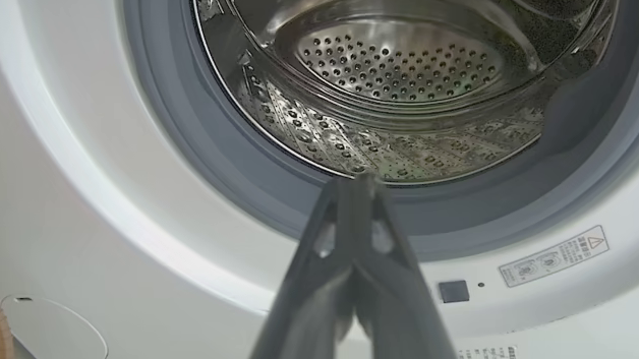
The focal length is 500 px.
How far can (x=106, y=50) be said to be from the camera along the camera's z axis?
346 mm

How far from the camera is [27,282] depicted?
0.480 metres

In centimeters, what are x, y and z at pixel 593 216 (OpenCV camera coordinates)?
(19.6, 2.7, 34.6)

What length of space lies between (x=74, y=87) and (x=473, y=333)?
14.19 inches

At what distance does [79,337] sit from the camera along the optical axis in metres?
0.521

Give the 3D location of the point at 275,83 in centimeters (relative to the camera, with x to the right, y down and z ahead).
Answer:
(-6.3, -13.7, 72.5)

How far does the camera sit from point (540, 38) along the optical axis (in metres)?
0.650

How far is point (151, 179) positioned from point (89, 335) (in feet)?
0.697

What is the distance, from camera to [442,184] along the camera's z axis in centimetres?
42.6

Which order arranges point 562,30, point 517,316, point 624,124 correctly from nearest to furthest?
point 624,124
point 517,316
point 562,30

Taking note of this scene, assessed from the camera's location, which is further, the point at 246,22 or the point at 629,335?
the point at 246,22

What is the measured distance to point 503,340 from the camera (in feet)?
1.343

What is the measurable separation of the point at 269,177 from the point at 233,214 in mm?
41

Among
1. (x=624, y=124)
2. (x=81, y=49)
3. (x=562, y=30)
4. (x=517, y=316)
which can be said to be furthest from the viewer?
(x=562, y=30)

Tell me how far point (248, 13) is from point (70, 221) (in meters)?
0.404

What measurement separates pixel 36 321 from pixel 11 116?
0.811 ft

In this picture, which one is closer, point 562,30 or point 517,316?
point 517,316

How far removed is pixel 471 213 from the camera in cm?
38.5

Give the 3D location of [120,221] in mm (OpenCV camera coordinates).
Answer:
(-156, 33, 413)

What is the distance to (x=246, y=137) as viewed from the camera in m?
0.424

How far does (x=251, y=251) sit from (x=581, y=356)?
289mm

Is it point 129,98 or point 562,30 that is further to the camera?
point 562,30

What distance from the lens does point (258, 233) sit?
419 mm
